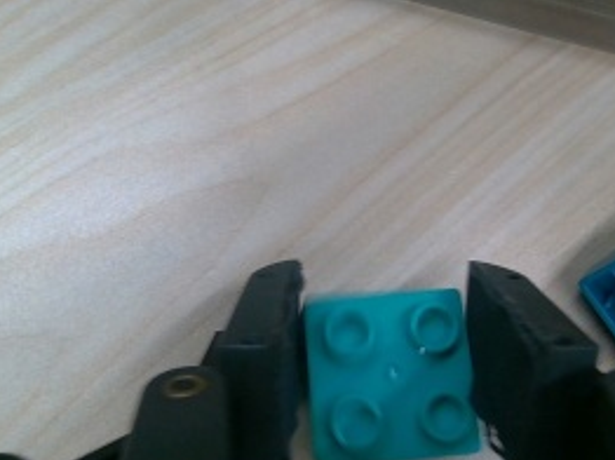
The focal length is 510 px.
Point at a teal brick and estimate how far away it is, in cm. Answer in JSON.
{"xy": [388, 379], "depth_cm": 8.9}
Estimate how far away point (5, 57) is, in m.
0.12
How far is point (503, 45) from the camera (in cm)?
13.9
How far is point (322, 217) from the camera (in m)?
0.12
